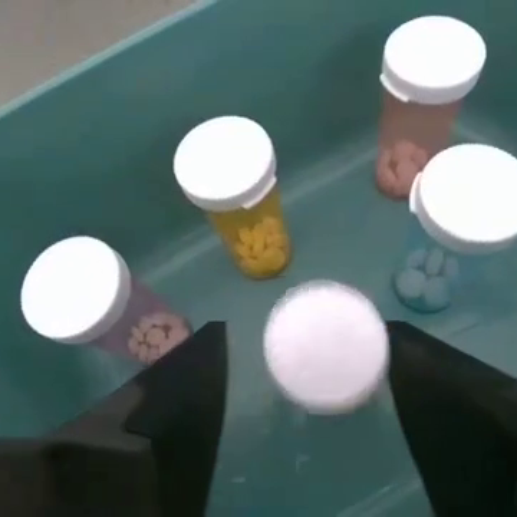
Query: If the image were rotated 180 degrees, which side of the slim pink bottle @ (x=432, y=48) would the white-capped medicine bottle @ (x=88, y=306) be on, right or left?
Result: right
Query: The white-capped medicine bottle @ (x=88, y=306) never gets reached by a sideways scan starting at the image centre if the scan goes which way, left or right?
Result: right
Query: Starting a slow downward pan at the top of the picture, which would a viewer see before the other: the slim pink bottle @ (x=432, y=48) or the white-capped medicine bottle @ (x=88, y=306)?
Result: the slim pink bottle
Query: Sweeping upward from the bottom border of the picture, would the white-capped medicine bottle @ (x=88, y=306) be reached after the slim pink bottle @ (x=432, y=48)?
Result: no
